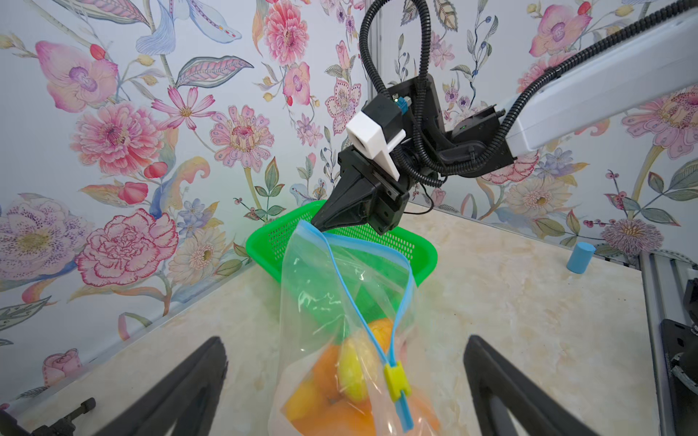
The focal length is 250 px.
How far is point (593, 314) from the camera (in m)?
0.441
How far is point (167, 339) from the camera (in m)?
0.469
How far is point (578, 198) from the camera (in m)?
0.600
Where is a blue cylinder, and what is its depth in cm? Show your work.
Position in the image: (582, 253)
Edges: (574, 272), (587, 243)
Apparent size = √((587 − 574)² + (272 − 243)²) = 32 px
Real size ≈ 6.3 cm
Depth = focal length × real size ÷ apparent size = 250 × 6.3 ÷ 32 = 49.2 cm
